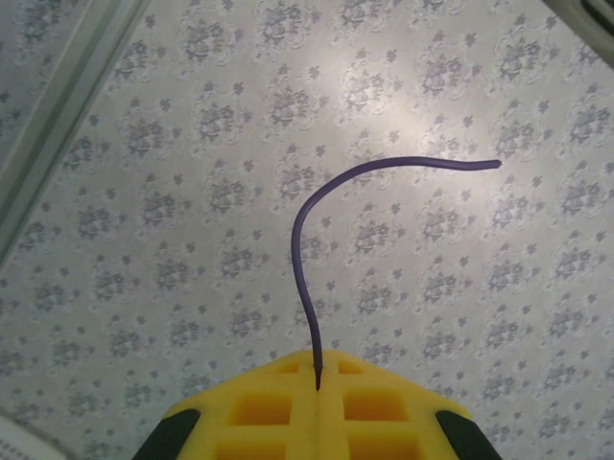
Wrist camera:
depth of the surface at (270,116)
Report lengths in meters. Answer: 0.432 m
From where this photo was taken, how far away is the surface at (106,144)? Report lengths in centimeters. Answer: 44.2 cm
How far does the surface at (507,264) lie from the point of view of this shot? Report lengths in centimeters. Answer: 48.2 cm
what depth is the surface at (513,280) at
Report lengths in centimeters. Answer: 48.9 cm
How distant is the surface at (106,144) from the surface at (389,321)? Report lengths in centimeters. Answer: 41.9 cm
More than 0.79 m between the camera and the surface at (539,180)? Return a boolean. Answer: false
